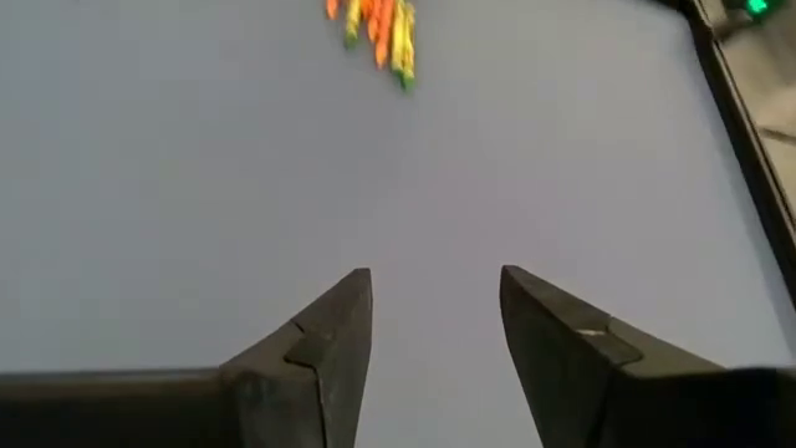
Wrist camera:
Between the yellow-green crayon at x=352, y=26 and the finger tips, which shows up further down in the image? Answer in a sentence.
In the image, the finger tips appear further down.
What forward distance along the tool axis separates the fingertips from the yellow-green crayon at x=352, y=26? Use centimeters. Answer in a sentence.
Counting only the direction the gripper points, the yellow-green crayon at x=352, y=26 is ahead of the jaw tips by 24.3 centimeters.
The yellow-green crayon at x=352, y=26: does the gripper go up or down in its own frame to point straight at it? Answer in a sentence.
In the end effector's frame, pointing straight at the yellow-green crayon at x=352, y=26 requires the gripper to move up.
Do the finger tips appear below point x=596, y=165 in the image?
Yes.
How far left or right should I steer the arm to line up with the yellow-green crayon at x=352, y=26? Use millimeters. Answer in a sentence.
Laterally, the yellow-green crayon at x=352, y=26 lies away from the gripper tips by 44 millimeters left.
